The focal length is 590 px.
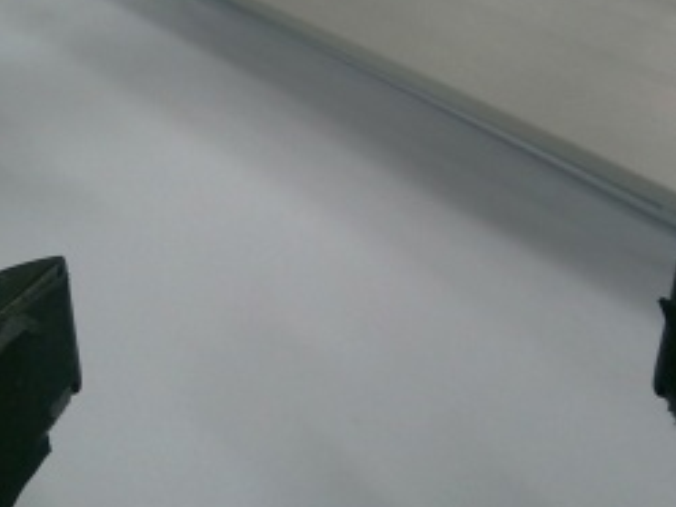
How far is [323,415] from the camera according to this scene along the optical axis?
0.627 feet

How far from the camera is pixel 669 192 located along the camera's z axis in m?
0.223

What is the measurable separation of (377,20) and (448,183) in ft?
0.365

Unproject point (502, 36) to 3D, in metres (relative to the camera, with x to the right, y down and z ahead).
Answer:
(0.081, -0.106, 0.291)

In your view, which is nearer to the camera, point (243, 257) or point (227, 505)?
point (227, 505)

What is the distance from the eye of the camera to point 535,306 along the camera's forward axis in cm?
21.2

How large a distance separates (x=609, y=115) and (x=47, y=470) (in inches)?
9.81

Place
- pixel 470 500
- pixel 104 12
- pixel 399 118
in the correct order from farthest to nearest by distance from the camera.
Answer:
pixel 104 12 → pixel 399 118 → pixel 470 500

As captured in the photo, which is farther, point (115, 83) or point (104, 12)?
point (104, 12)

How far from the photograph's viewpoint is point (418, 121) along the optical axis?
0.278 m

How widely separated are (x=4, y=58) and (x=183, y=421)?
263mm

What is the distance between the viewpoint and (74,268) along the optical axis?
234 millimetres

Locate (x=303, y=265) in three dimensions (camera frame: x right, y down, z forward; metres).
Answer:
(-0.013, 0.005, 0.229)

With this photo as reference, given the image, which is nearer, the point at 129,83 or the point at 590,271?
the point at 590,271

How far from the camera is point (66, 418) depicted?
0.638 ft

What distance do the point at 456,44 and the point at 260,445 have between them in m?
0.209

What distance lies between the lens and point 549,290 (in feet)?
0.708

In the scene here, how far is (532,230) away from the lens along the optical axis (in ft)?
0.765

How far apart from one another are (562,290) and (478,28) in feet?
0.494

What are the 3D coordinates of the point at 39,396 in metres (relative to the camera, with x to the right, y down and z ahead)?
(-0.038, 0.018, 0.074)

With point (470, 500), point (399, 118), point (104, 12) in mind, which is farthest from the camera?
point (104, 12)

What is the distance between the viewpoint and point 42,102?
0.999 ft

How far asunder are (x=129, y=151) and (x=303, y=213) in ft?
0.314
